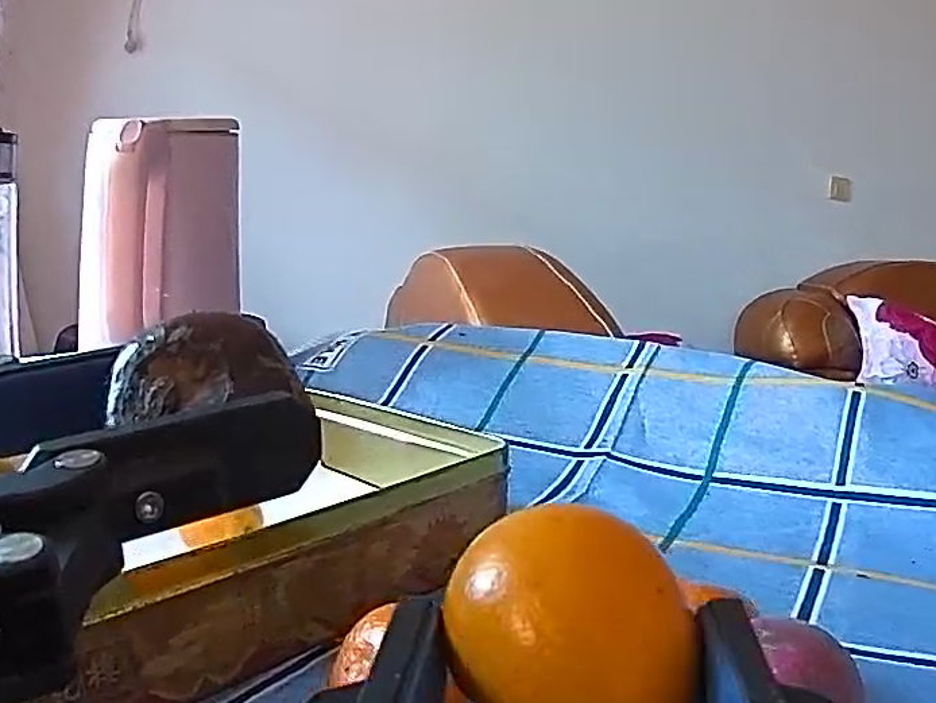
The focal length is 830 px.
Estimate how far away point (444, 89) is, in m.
2.533
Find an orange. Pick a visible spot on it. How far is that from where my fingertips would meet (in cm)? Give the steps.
Where the fingertips would meet: at (569, 634), depth ≈ 12.9 cm
Orange: at (571, 625), depth ≈ 10.3 cm
Forward = object depth − fingertip depth = 10.3 − 12.9 = -2.6 cm
Right of the fingertips ≈ 0.0 cm
Down from the fingertips ≈ -0.9 cm
Total distance = √(forward² + right² + down²) = √((-2.6)² + 0.0² + (-0.9)²) = 2.8 cm
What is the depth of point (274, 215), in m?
2.503
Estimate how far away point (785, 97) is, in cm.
280.5
